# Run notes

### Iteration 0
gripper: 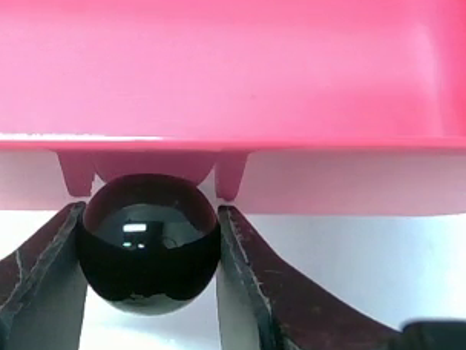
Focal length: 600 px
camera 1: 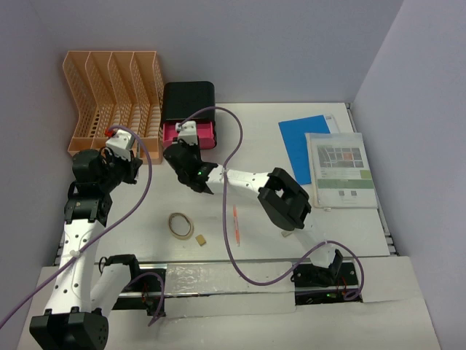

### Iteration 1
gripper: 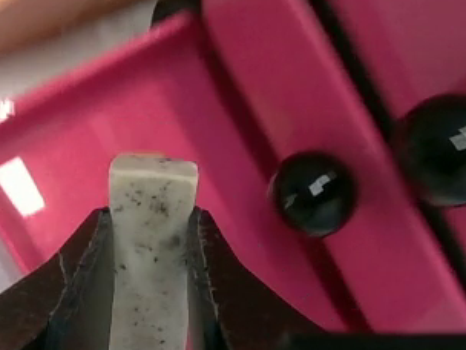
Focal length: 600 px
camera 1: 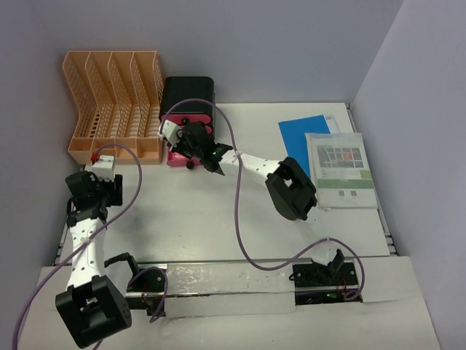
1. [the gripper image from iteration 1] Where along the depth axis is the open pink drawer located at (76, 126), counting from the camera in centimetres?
26.3 cm
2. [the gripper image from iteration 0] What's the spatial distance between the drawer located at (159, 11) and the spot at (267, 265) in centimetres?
9.3 cm
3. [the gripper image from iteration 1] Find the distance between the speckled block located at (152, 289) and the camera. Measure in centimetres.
14.3 cm
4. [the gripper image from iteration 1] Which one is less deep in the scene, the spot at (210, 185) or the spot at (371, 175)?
the spot at (371, 175)
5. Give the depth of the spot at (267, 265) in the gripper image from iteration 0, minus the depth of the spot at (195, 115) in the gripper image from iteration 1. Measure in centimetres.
-18.2 cm
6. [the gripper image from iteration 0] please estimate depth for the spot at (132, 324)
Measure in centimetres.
10.4 cm
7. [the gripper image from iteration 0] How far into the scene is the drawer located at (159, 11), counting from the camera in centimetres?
16.9 cm
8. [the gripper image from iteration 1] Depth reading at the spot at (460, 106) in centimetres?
15.8 cm
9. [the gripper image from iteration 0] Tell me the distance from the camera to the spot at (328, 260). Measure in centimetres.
27.9 cm
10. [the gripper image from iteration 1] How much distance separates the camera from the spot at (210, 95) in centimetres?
29.2 cm
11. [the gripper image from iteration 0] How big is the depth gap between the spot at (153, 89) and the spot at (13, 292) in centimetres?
7.6 cm
